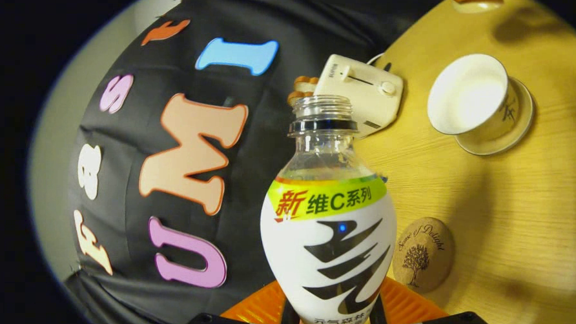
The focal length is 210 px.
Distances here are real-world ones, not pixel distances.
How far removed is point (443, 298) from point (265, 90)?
2.525 feet

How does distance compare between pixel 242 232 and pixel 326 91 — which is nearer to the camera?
pixel 326 91

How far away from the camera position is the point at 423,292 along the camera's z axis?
15.4 cm

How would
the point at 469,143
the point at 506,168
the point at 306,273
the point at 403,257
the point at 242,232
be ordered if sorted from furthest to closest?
the point at 242,232 > the point at 403,257 > the point at 469,143 > the point at 506,168 > the point at 306,273

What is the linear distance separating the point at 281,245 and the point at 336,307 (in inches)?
1.74

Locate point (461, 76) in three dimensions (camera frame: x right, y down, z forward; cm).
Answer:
(17.7, -11.9, 14.9)

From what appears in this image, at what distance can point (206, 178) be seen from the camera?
0.670 meters

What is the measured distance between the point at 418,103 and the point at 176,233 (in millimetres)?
864

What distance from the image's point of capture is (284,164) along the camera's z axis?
70.0 cm

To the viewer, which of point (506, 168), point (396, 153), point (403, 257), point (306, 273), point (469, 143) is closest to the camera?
point (306, 273)

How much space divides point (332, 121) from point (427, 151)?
25.4cm

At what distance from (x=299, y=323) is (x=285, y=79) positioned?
0.746 meters

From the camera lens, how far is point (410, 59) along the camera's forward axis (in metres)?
0.409

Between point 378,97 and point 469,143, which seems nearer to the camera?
point 469,143

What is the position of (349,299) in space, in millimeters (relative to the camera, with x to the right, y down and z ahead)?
(23, 68, 68)

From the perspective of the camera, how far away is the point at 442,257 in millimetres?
156

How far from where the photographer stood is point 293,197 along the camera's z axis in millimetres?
75

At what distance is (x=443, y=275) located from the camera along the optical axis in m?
0.141

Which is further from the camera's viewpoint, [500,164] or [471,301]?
[500,164]

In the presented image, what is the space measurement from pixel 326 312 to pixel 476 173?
0.215m

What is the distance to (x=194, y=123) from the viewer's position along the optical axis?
26.56 inches

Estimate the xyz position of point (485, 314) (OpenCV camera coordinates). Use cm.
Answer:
(15.9, 14.6, 6.2)

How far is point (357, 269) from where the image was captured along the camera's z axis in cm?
6.6
